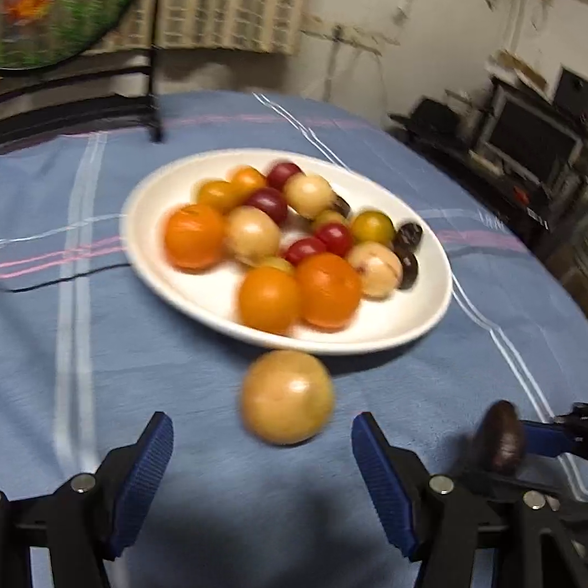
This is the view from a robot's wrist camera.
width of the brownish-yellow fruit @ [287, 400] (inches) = 1.8
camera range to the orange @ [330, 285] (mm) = 193
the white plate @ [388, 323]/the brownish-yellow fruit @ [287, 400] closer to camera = brownish-yellow fruit
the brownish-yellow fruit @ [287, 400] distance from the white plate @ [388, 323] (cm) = 11.1
